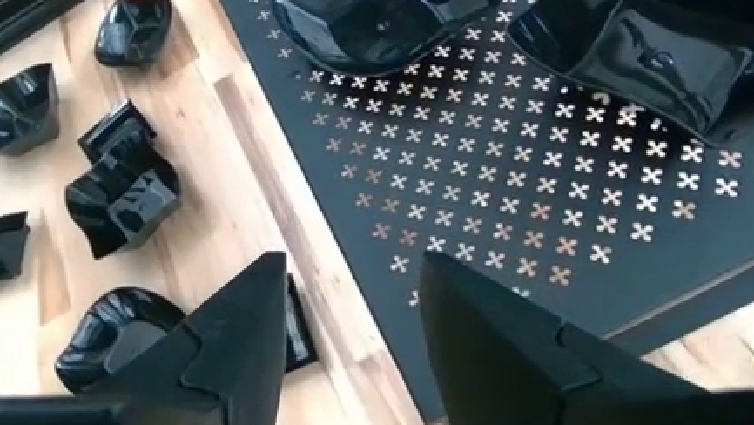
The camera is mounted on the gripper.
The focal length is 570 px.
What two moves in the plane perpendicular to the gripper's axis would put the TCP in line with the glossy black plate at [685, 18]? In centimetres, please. Shift 13.9 cm to the right and 3.6 cm up.
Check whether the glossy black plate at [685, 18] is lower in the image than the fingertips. No.
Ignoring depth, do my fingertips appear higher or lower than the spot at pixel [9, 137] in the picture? The fingertips are lower in the picture.
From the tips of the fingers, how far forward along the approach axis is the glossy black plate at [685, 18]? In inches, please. About 5.3 in, forward only.
